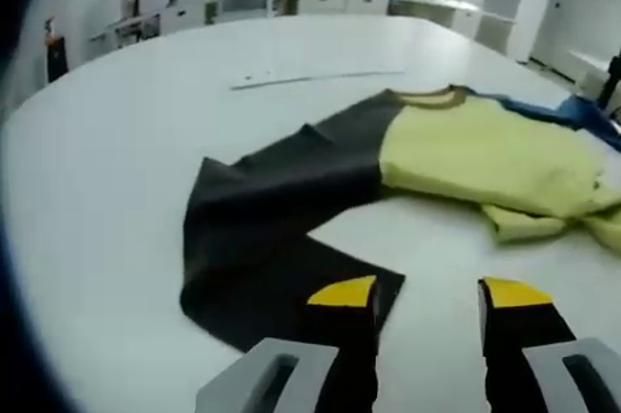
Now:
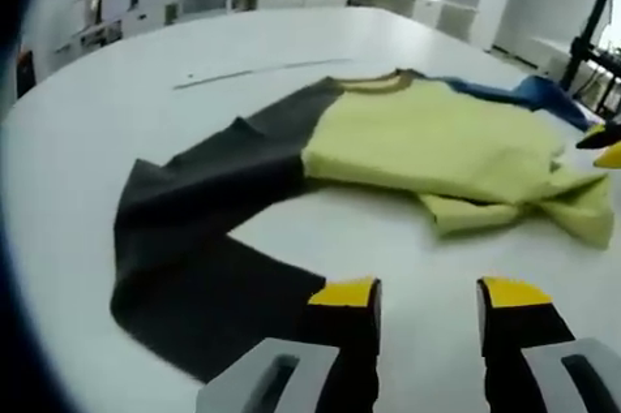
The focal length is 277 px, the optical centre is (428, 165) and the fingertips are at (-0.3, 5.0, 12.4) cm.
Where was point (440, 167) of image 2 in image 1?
[498, 182]
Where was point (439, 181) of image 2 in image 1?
[499, 194]
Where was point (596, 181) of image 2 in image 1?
out of view
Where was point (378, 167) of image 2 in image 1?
[447, 179]
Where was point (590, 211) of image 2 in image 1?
out of view
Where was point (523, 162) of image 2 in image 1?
[569, 180]
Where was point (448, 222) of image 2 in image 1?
[508, 231]
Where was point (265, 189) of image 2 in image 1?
[340, 195]
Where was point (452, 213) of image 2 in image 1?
[511, 223]
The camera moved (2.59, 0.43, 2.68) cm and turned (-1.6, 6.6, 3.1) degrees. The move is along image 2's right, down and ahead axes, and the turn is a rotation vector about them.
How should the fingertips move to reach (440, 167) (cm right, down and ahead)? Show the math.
Match in image 1: (498, 182)
Lens distortion: too large to triangulate
Estimated depth ≈ 22.1 cm
Right of the camera = (x - centre x) · depth / focal length = (440 - 428) · 22.1 / 277 = 1.0 cm
Down from the camera = (y - centre y) · depth / focal length = (167 - 165) · 22.1 / 277 = 0.2 cm
Offset = (right, down, depth) - fingertips = (1.0, 0.2, 22.1) - (-0.3, 5.0, 12.4) = (1.3, -4.8, 9.7) cm
Would closing now pinch that exact spot? no
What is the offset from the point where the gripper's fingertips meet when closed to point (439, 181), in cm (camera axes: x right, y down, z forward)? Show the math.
Match in image 1: (499, 194)
Lens distortion: too large to triangulate
Estimated depth ≈ 20.0 cm
Right of the camera = (x - centre x) · depth / focal length = (439 - 428) · 20.0 / 277 = 0.8 cm
Down from the camera = (y - centre y) · depth / focal length = (181 - 165) · 20.0 / 277 = 1.2 cm
Offset = (right, down, depth) - fingertips = (0.8, 1.2, 20.0) - (-0.3, 5.0, 12.4) = (1.1, -3.8, 7.6) cm
Would closing now pinch that exact spot? no
